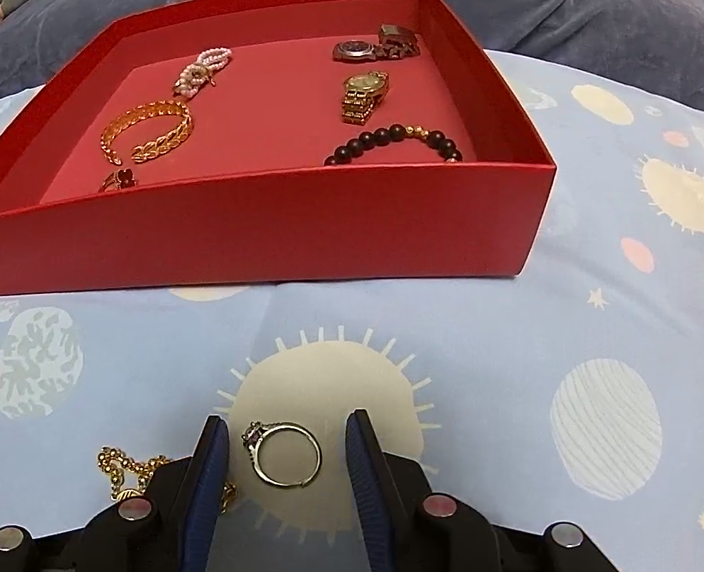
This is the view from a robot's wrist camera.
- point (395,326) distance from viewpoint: 0.15 m.
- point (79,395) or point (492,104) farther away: Point (492,104).
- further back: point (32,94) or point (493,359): Point (32,94).
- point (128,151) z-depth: 0.22 m.
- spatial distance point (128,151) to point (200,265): 0.12 m.
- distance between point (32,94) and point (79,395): 0.35 m.
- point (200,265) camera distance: 0.15 m.
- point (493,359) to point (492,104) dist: 0.10 m.
